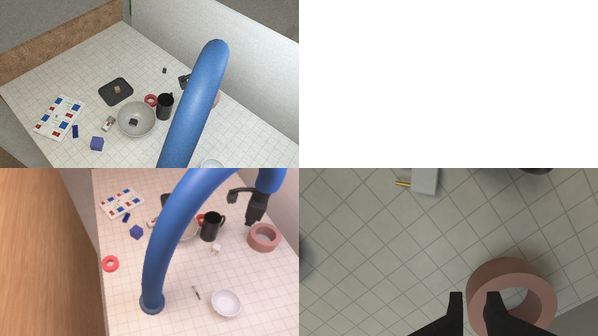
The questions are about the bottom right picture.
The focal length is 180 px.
to point at the plug how must the gripper move in left right and up down
a) 0.048m to the left, 0.069m down
b) 0.048m to the right, 0.069m down
c) 0.048m to the right, 0.069m up
d) 0.048m to the left, 0.069m up
d)
Is the roll of tape leftward or rightward of the gripper?
a) right
b) left
a)
With 0.2m more along my pointing direction, would I still be short of the roll of tape?
a) No
b) Yes
a)
